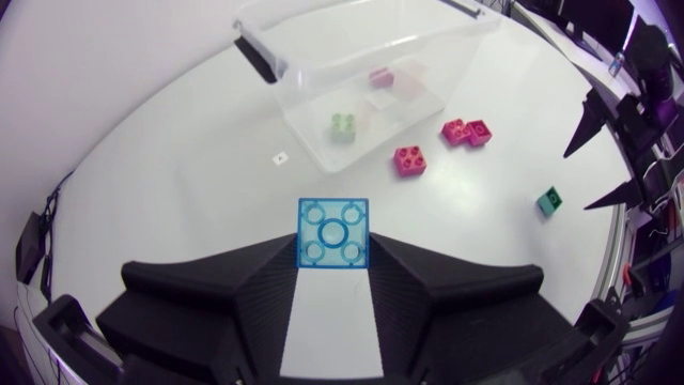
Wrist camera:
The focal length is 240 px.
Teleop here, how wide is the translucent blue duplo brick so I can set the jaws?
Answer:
3 centimeters
